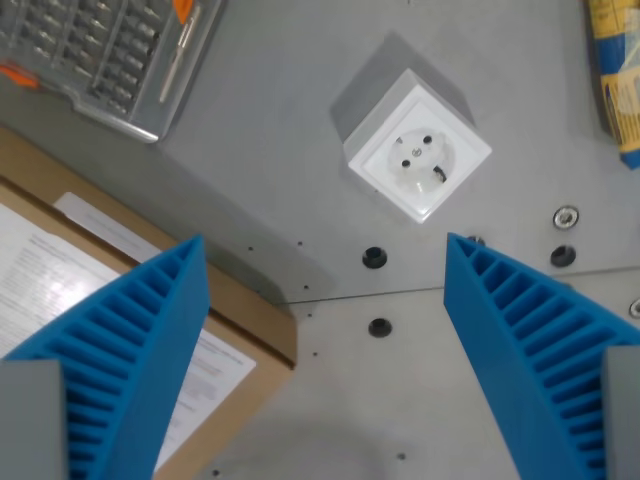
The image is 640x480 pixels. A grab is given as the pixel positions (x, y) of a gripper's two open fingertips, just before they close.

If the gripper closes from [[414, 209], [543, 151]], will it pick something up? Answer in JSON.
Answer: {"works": false, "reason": "finger_hits_object"}

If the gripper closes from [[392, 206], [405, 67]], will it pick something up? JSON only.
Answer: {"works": true}

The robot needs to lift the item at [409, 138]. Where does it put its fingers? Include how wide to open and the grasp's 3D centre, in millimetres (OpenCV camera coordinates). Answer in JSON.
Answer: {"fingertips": [[361, 97], [459, 188]], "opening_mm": 89, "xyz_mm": [56, -64, 382]}

